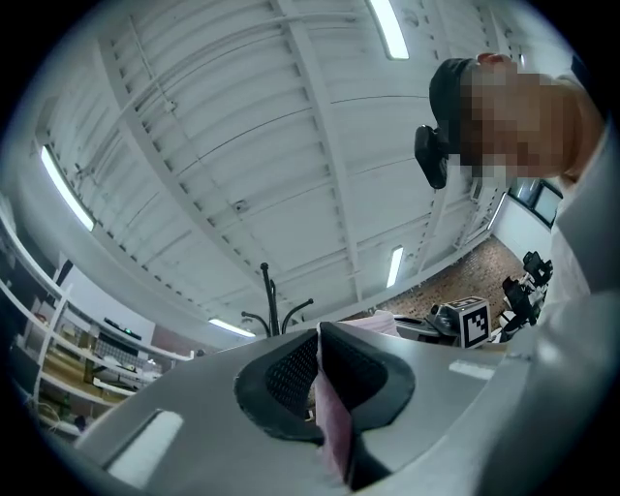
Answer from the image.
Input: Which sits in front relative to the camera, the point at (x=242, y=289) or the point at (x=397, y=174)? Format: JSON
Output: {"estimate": "point at (x=397, y=174)"}
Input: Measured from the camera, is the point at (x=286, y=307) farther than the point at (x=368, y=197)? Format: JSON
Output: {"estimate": true}
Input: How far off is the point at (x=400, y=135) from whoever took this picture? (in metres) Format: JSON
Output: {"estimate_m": 1.22}
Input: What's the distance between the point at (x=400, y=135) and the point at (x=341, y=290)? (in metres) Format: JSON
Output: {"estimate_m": 2.83}
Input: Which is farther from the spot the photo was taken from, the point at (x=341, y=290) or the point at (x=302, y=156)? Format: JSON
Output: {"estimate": "point at (x=341, y=290)"}
